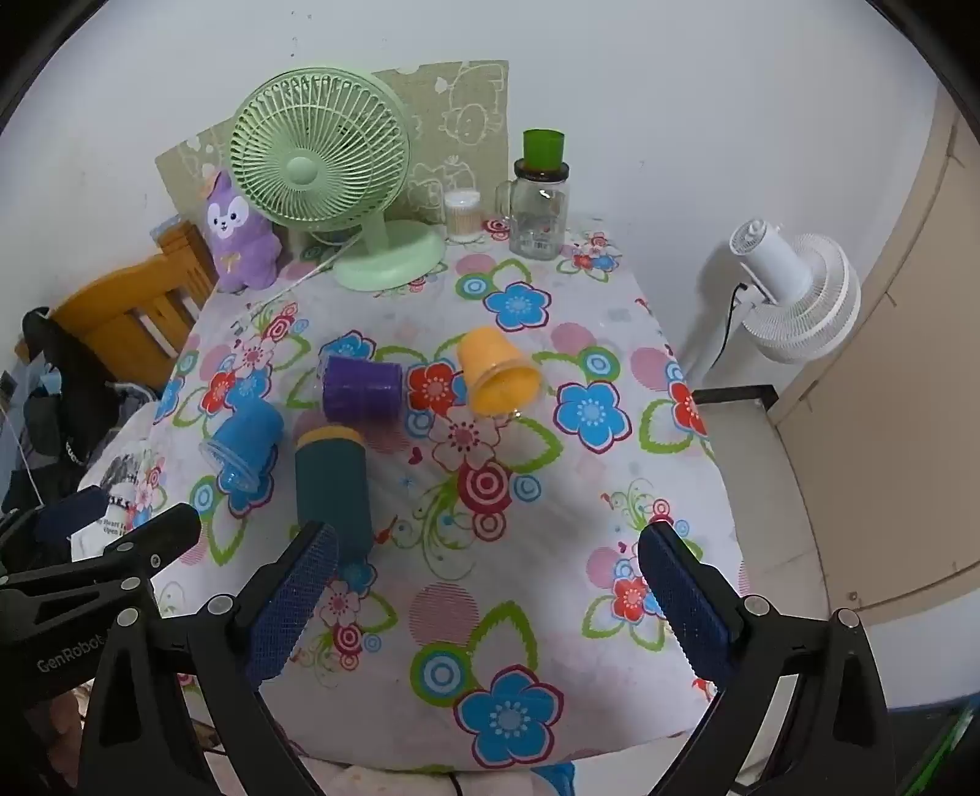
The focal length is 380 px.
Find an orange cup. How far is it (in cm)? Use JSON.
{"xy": [501, 377], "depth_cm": 34.9}
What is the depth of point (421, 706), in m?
0.238
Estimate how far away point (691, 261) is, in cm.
68.3
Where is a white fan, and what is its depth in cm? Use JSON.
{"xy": [797, 308], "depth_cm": 49.0}
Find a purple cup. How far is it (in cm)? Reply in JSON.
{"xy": [362, 390], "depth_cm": 33.6}
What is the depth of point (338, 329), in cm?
45.7
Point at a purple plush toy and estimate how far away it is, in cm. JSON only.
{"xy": [243, 241], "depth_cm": 45.0}
